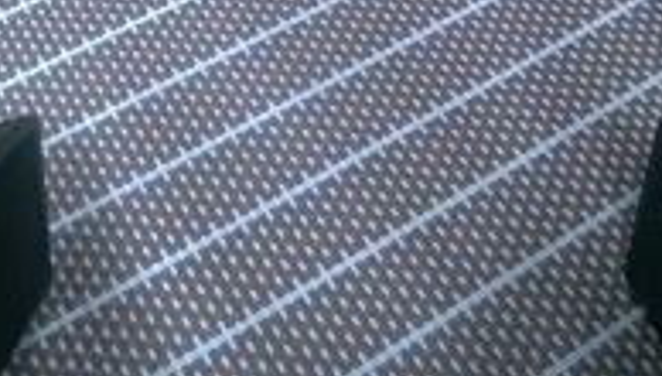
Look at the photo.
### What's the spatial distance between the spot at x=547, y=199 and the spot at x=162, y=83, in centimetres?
They're about 6cm apart.

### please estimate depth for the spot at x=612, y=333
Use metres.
Somewhere near 0.10m.

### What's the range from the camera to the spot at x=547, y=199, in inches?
Looks like 4in.

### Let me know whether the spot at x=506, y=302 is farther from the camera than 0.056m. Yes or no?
yes

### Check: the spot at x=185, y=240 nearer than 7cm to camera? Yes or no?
no

